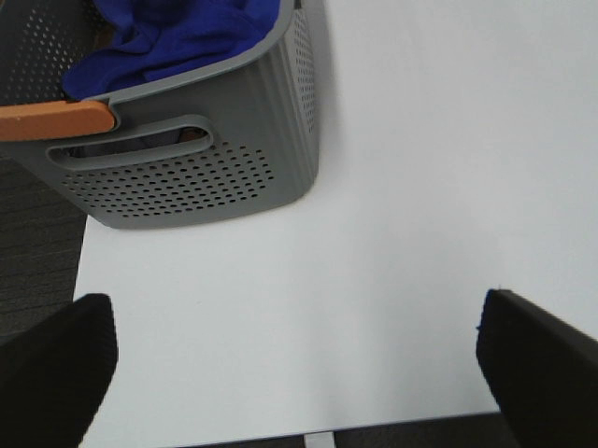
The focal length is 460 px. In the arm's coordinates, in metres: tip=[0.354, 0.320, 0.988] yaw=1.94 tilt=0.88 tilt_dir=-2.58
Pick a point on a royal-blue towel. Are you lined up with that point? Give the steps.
Royal-blue towel: at (177, 38)
Spot straight below the gripper: (364, 410)
Gap right in the picture ≈ -0.165 m
Gap up in the picture ≈ 0.347 m
Picture right, in the arm's axes = (cos(yaw), sin(yaw)) = (cos(1.94), sin(1.94)) = (-0.361, 0.933)
Picture up, in the arm's axes = (-sin(yaw), cos(yaw)) = (-0.933, -0.361)
Move = gap right · picture right + gap up · picture up = -0.165 · (-0.361, 0.933) + 0.347 · (-0.933, -0.361) = (-0.264, -0.279) m
Goal = tip + move = (0.354, 0.320) + (-0.264, -0.279) = (0.090, 0.041) m
Distance to move = √((-0.264)² + (-0.279)²) = 0.384 m
Lined up (within 0.02 m)? 0.384 ≥ 0.02, so no
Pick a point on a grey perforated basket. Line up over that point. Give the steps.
Grey perforated basket: at (196, 177)
Spot straight below the gripper: (364, 410)
Gap right in the picture ≈ -0.118 m
Gap up in the picture ≈ 0.165 m
Picture right, in the arm's axes = (cos(yaw), sin(yaw)) = (cos(1.94), sin(1.94)) = (-0.361, 0.933)
Picture up, in the arm's axes = (-sin(yaw), cos(yaw)) = (-0.933, -0.361)
Move = gap right · picture right + gap up · picture up = -0.118 · (-0.361, 0.933) + 0.165 · (-0.933, -0.361) = (-0.111, -0.170) m
Goal = tip + move = (0.354, 0.320) + (-0.111, -0.170) = (0.243, 0.150) m
Distance to move = √((-0.111)² + (-0.170)²) = 0.203 m
Already lined up (within 0.02 m)? 0.203 ≥ 0.02, so no
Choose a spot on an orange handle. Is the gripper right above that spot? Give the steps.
Orange handle: at (55, 119)
Spot straight below the gripper: (364, 410)
Gap right in the picture ≈ -0.168 m
Gap up in the picture ≈ 0.152 m
Picture right, in the arm's axes = (cos(yaw), sin(yaw)) = (cos(1.94), sin(1.94)) = (-0.361, 0.933)
Picture up, in the arm's axes = (-sin(yaw), cos(yaw)) = (-0.933, -0.361)
Move = gap right · picture right + gap up · picture up = -0.168 · (-0.361, 0.933) + 0.152 · (-0.933, -0.361) = (-0.081, -0.212) m
Goal = tip + move = (0.354, 0.320) + (-0.081, -0.212) = (0.273, 0.108) m
Distance to move = √((-0.081)² + (-0.212)²) = 0.227 m
Lined up (within 0.02 m)? 0.227 ≥ 0.02, so no
